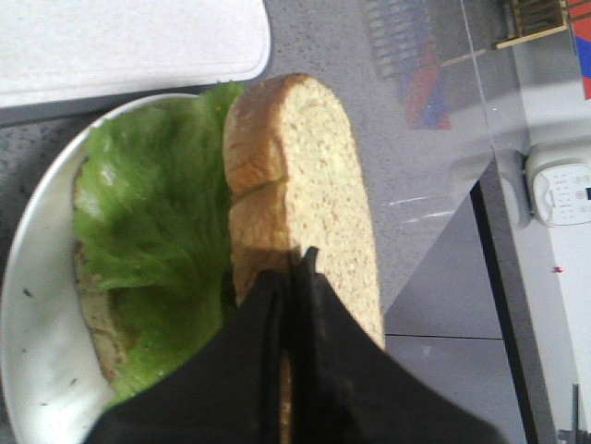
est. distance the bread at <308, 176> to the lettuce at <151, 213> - 2.3 inches
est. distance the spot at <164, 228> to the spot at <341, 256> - 2.5 inches
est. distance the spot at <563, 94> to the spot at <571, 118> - 2.9 inches
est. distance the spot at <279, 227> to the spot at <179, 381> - 2.5 inches
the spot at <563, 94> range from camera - 50.9 inches
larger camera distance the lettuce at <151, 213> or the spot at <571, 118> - The spot at <571, 118>
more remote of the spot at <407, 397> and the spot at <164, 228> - The spot at <164, 228>
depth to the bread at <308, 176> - 5.7 inches
